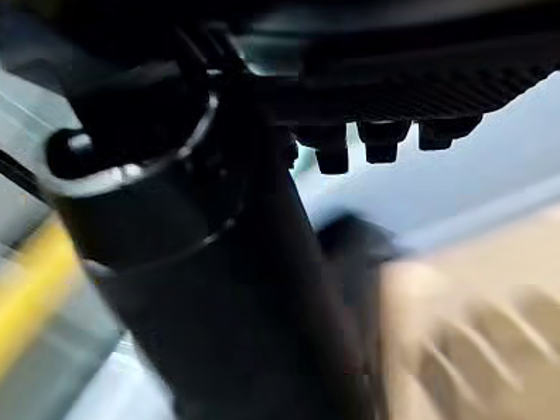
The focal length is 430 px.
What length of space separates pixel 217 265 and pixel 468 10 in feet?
0.131

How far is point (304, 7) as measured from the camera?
4.7 cm

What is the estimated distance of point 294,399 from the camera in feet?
0.205

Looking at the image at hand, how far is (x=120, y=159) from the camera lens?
5.7 centimetres

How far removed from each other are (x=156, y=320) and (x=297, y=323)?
0.019 metres

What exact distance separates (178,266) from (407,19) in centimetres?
3.9

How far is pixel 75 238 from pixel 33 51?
0.021 metres

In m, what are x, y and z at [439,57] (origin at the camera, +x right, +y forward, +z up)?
(0.018, 0.048, 0.017)

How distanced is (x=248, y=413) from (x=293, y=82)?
0.156ft

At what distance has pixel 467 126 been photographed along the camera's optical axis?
0.080m

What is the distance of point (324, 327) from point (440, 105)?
3.5 cm

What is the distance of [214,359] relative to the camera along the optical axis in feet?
0.197

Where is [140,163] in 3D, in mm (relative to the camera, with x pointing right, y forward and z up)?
(-16, 55, 5)

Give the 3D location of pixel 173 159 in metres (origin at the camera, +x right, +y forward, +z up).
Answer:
(-0.012, 0.054, 0.006)

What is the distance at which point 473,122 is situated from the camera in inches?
3.13

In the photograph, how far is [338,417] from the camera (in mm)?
65

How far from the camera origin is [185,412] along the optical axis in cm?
6.4

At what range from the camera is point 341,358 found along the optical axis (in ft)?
0.217
